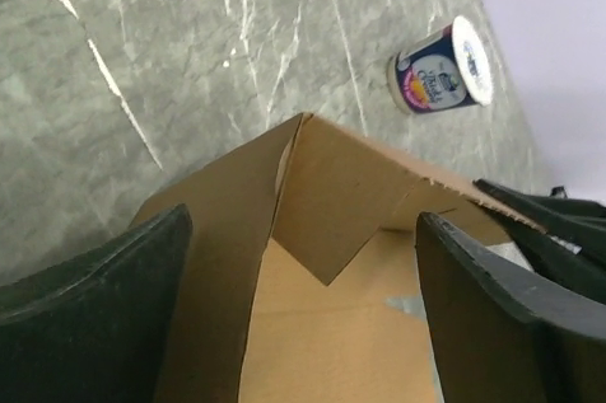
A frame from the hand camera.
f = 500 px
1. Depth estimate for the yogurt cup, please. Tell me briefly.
14.7 inches or so.
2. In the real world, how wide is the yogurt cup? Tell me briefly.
2.3 inches
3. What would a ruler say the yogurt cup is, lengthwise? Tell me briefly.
Around 3.4 inches long.
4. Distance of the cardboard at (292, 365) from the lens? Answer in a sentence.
Its depth is about 10.0 inches.
